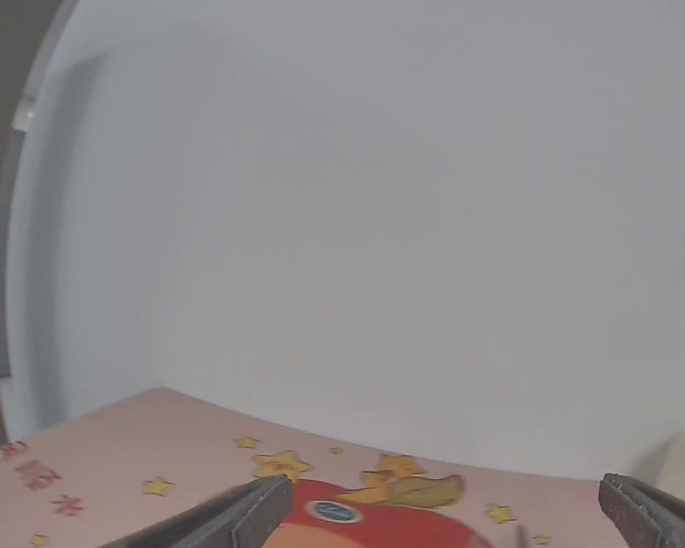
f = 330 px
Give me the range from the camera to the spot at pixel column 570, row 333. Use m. 0.450 metres, roughly.
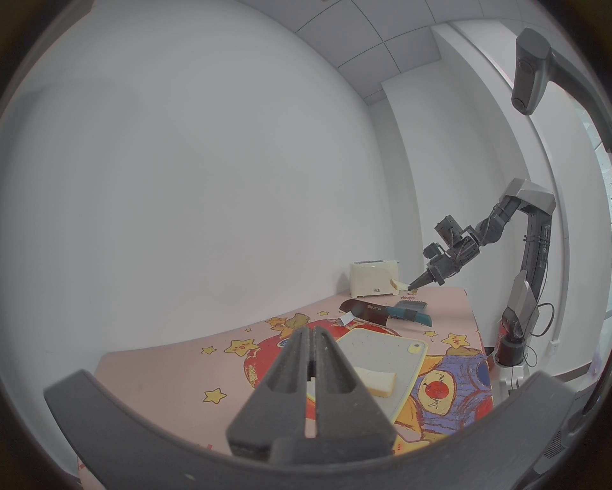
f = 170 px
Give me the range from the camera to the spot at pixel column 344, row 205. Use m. 0.954 metres, roughly.
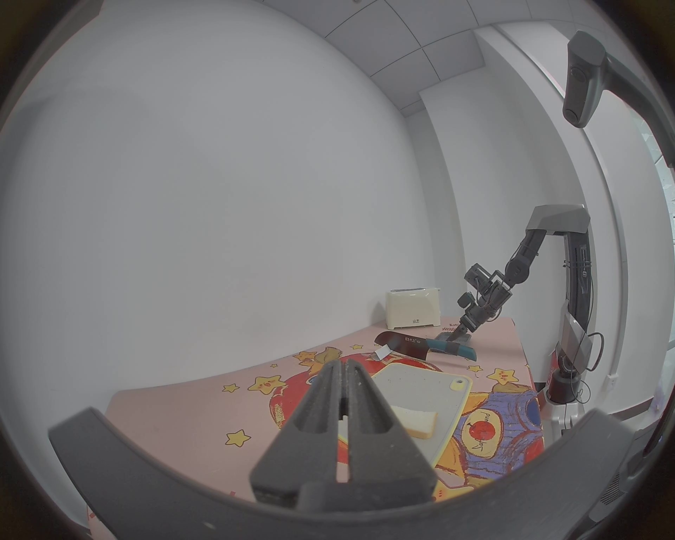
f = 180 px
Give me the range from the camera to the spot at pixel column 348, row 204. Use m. 0.800 metres, roughly.
